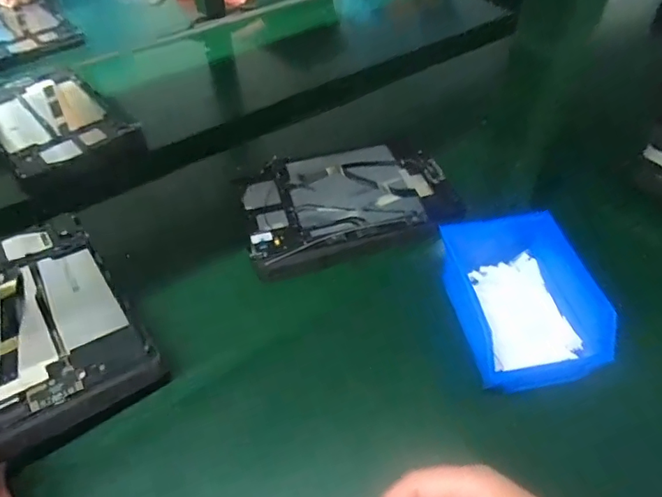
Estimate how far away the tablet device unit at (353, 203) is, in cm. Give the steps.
Endpoints: (247, 249), (456, 193)
Actual size ~ 24.9 cm
Size in pixels = sqrt((456 - 247)**2 + (249 - 193)**2) = 216 px
Focal length ~ 490 px
Distance from the camera = focal length * actual size / size in pixels = 490 * 24.9 / 216 = 56.5 cm
